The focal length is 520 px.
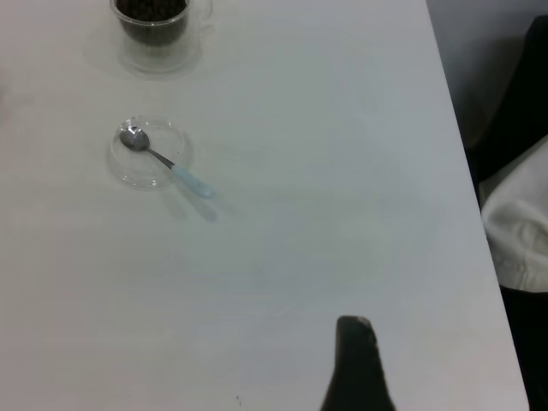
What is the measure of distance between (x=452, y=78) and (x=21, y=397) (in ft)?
2.87

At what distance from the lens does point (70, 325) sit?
46.2 centimetres

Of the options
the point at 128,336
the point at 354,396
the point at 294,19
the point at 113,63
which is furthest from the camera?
the point at 294,19

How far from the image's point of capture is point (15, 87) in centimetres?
59.4

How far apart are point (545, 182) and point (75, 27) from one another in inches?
24.01

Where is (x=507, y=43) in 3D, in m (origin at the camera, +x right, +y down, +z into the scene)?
(0.409, -0.287, 0.903)

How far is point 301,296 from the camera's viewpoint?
19.29 inches

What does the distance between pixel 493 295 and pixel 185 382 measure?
0.30 metres

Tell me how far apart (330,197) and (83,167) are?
0.853 ft

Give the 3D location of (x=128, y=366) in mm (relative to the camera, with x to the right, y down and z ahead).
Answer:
(-120, 134, 448)

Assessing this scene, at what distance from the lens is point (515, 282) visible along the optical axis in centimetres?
66.6

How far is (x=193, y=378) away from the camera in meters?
0.45

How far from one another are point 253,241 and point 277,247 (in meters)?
0.03

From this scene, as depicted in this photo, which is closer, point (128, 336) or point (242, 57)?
point (128, 336)

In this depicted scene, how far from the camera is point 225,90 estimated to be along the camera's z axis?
613mm

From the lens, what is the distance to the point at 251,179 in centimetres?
55.2

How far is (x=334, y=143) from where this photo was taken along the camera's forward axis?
0.58 m

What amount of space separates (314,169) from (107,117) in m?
0.24

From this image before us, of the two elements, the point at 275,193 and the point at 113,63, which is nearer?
the point at 275,193

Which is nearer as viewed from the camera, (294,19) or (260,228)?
(260,228)

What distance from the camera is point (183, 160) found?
55.9 cm

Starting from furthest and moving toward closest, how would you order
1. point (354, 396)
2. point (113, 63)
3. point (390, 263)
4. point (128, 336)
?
1. point (113, 63)
2. point (390, 263)
3. point (128, 336)
4. point (354, 396)

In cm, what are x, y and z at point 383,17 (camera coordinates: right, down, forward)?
(15.1, -25.6, 69.5)
